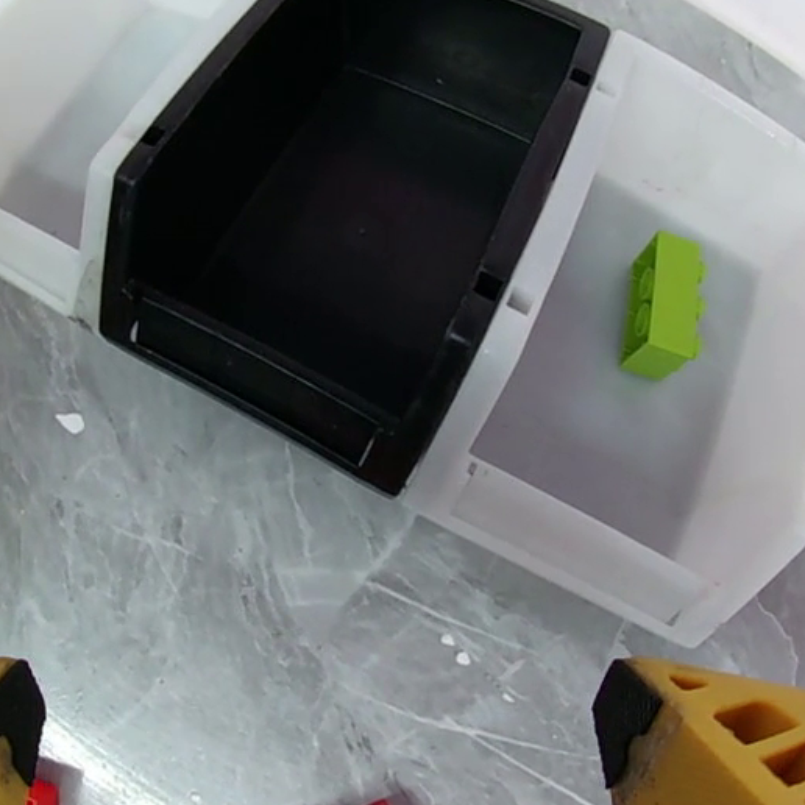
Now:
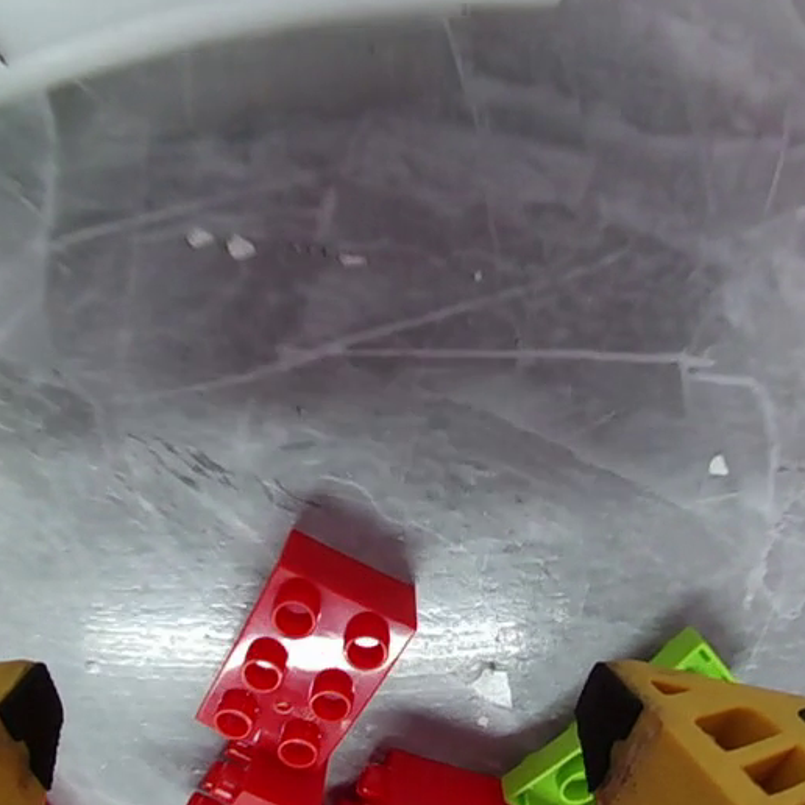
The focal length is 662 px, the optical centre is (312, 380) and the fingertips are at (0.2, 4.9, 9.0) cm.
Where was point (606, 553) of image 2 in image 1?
out of view
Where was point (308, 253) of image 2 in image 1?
[491, 682]
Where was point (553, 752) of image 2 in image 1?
out of view
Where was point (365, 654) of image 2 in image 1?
out of view
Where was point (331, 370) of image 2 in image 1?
[461, 739]
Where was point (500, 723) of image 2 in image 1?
out of view
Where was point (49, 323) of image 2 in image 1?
[334, 620]
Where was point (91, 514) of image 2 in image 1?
[277, 727]
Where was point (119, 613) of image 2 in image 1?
[245, 782]
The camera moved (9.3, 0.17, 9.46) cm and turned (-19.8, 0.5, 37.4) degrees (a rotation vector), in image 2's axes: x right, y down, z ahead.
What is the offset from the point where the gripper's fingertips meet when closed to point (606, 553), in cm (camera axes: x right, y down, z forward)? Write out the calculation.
In image 1: out of view, so can't triangulate
Estimated depth ≈ 13.7 cm
Right of the camera ≈ 6.8 cm
Down from the camera ≈ 4.0 cm
Offset = (right, down, depth) - fingertips = (6.8, 4.0, 13.7) - (0.2, 4.9, 9.0) = (6.6, -0.9, 4.7) cm
Would the fingertips close on that exact spot? no
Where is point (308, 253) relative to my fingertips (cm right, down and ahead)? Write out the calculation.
In image 1: (491, 682)
Lens distortion: too large to triangulate
Estimated depth ≈ 13.6 cm
Right of the camera = (x - centre x) * depth / focal length = (308 - 312) * 13.6 / 662 = -0.1 cm
Down from the camera = (y - centre y) * depth / focal length = (253 - 380) * 13.6 / 662 = -2.6 cm
Offset = (right, down, depth) - fingertips = (-0.1, -2.6, 13.6) - (0.2, 4.9, 9.0) = (-0.3, -7.5, 4.6) cm
Would the fingertips close on that exact spot? no
